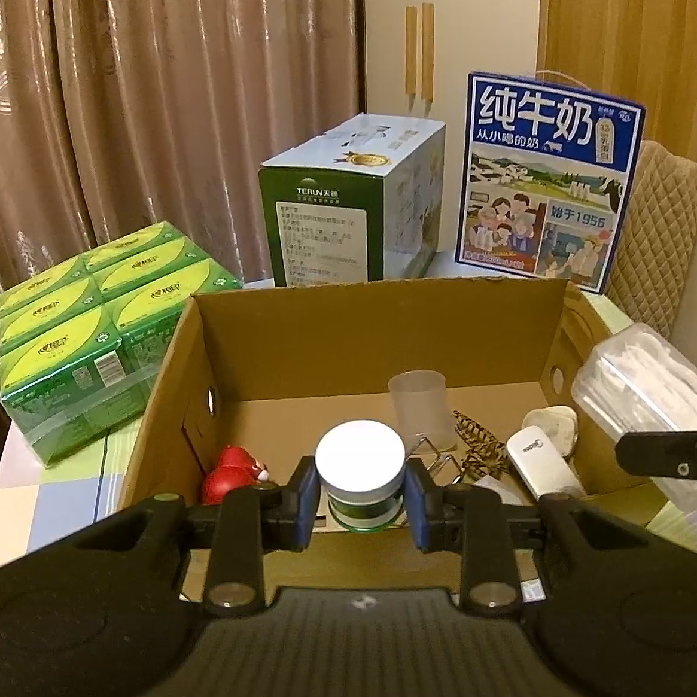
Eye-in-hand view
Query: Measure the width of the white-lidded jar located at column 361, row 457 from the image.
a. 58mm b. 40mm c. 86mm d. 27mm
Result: d. 27mm
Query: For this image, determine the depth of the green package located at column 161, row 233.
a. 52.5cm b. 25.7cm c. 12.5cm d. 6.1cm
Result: a. 52.5cm
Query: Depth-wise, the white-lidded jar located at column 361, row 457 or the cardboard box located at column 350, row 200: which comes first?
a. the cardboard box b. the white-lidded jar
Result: b. the white-lidded jar
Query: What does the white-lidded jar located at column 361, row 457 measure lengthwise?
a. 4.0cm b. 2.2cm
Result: a. 4.0cm
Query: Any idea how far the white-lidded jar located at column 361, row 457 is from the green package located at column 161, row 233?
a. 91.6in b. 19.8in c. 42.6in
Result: b. 19.8in
